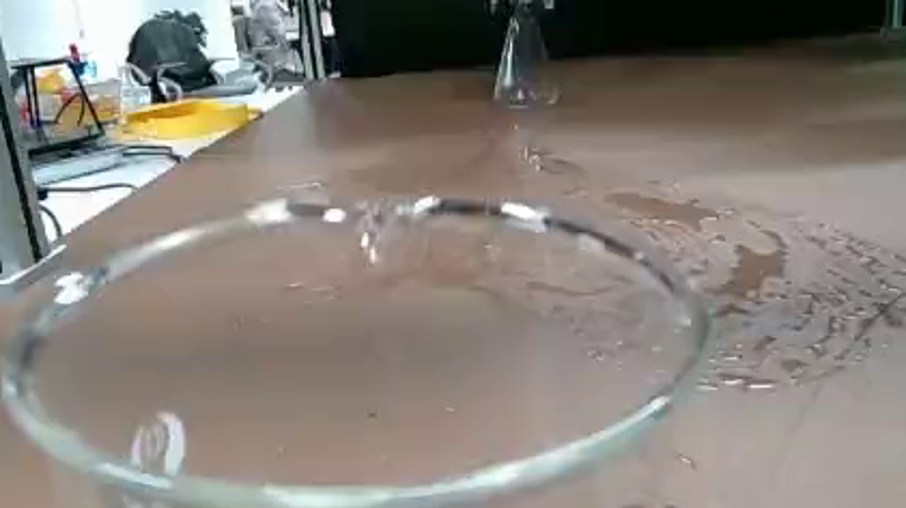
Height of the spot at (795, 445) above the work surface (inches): 0.0
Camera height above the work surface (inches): 6.4
